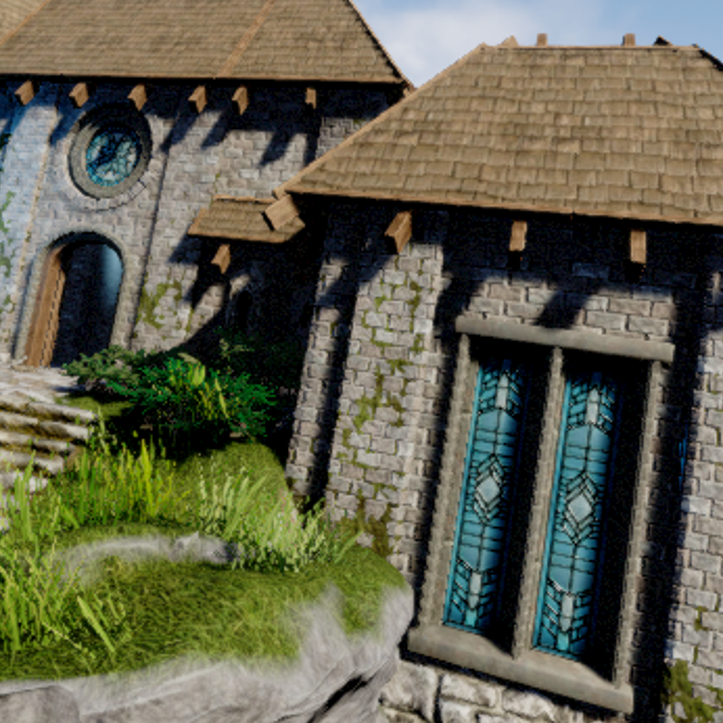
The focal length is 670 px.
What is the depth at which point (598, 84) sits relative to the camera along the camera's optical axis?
9473 millimetres

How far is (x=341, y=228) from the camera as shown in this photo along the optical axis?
8.76 meters

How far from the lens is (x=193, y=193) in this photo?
40.1ft

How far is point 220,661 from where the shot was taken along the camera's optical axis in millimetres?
3889

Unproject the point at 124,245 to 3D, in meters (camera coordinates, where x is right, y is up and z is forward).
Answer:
(-4.66, 2.27, 12.35)

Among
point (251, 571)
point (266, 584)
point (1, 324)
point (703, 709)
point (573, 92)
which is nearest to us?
point (266, 584)

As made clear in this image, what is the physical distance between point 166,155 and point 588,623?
10356mm

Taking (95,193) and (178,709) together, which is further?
(95,193)

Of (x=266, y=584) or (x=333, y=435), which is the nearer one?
(x=266, y=584)

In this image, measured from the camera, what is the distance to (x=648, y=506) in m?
7.98

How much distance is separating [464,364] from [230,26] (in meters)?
9.46

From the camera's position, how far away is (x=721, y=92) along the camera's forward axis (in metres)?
9.19

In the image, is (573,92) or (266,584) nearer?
(266,584)

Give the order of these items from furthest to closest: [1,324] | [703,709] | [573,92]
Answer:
[1,324]
[573,92]
[703,709]

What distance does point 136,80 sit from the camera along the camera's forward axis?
12259mm

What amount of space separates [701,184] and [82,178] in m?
10.8

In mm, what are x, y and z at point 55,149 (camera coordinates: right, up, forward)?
(-6368, 4406, 12829)

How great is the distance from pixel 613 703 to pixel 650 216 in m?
5.20

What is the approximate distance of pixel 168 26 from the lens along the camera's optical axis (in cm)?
1353

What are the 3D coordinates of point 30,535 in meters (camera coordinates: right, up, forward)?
(-2.45, -1.27, 4.69)

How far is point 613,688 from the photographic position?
776 cm

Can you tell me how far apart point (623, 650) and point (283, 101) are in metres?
10.1

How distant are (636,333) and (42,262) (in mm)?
10689
